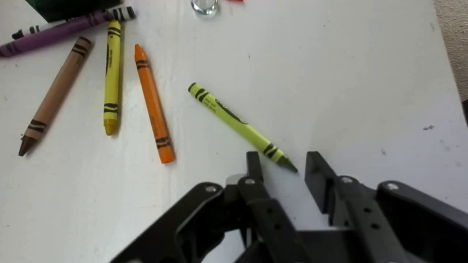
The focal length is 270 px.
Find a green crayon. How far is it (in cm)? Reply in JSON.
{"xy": [202, 95], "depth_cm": 18.7}
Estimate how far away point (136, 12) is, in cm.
21.1
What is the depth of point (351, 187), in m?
0.120
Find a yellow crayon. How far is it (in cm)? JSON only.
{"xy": [112, 57], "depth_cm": 19.0}
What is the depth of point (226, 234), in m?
0.166
